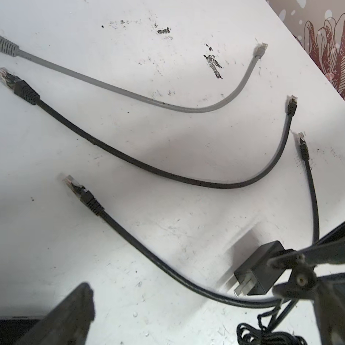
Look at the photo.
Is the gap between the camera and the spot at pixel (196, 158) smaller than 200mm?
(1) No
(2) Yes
1
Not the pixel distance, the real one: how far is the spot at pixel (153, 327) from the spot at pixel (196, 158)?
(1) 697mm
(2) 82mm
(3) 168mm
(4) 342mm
3
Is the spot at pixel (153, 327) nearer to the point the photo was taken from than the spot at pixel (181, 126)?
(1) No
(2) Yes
2
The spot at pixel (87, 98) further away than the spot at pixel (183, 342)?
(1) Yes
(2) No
1
